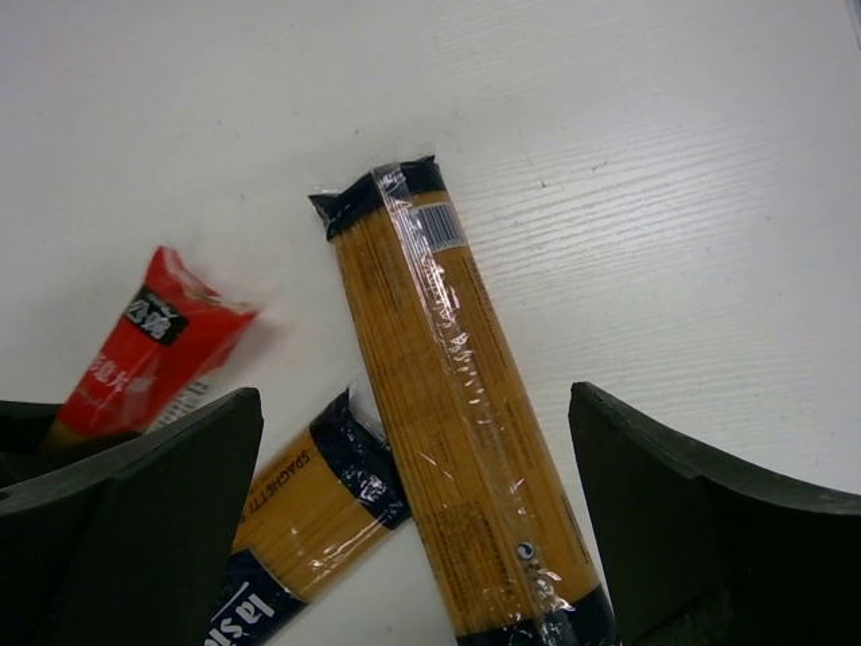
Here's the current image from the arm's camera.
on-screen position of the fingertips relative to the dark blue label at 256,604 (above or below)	above
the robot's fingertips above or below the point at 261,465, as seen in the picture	above
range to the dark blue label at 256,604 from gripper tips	21.0 centimeters
